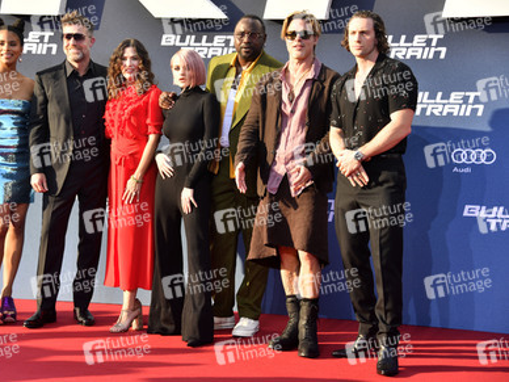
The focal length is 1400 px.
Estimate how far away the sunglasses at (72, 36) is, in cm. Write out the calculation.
Opposite edges: (63, 37), (85, 37)
Real span across the view ≈ 12.7 cm
Span in the image = 85 - 63 = 22 px
Distance = focal length * real span / span in the image = 1400 * 12.7 / 22 = 808.2 cm
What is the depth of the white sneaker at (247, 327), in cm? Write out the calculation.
Opposite edges: (232, 329), (259, 328)
Real span across the view ≈ 15.3 cm
Span in the image = sqrt((259 - 232)^2 + (329 - 328)^2) = 27 px
Distance = focal length * real span / span in the image = 1400 * 15.3 / 27 = 793.3 cm
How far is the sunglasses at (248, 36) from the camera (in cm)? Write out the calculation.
Opposite edges: (233, 35), (265, 36)
Real span across the view ≈ 19.0 cm
Span in the image = sqrt((265 - 233)^2 + (36 - 35)^2) = 32 px
Distance = focal length * real span / span in the image = 1400 * 19.0 / 32 = 831.2 cm
